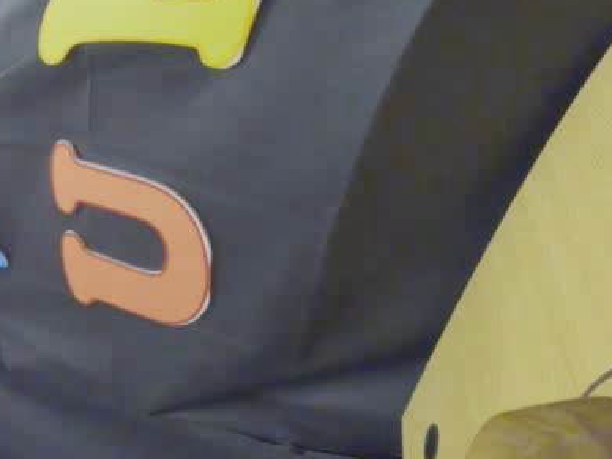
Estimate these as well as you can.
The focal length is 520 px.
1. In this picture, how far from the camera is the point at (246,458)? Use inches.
It's about 35.8 in away.
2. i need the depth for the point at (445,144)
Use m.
It's roughly 0.542 m from the lens.
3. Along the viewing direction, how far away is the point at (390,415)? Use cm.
Somewhere near 86.7 cm.
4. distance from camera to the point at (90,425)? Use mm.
Approximately 935 mm.
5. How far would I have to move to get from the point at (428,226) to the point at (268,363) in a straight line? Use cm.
38.2 cm or so.
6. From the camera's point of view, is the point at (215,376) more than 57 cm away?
Yes
